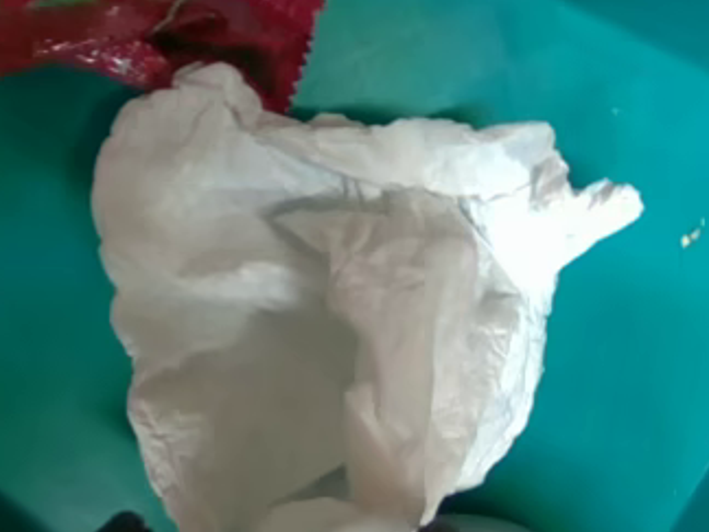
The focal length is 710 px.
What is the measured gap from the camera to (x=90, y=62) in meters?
0.105

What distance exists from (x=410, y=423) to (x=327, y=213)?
0.115 feet

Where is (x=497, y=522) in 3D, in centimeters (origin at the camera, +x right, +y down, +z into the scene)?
(3.3, 5.9, 16.4)

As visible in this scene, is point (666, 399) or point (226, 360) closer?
point (226, 360)

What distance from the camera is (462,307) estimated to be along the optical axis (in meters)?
0.110

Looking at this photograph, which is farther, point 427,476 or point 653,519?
point 653,519

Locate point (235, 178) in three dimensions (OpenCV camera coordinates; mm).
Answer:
(-19, -14, 110)

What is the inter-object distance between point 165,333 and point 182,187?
0.024 metres

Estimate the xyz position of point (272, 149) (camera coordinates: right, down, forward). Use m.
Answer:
(-0.013, -0.018, 0.111)

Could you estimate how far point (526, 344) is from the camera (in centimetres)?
11.8

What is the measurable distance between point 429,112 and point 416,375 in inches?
2.04

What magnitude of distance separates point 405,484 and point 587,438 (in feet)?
0.247

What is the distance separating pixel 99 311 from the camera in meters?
0.131

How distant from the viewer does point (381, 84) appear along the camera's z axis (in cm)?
13.0

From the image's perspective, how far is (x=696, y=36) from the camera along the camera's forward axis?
0.437ft

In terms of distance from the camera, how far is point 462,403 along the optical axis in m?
0.109

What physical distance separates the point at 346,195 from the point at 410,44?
0.033 m

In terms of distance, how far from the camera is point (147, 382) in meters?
0.111

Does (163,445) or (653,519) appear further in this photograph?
(653,519)

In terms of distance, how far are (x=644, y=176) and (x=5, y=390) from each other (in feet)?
0.433

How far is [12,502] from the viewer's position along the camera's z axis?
13.8 centimetres
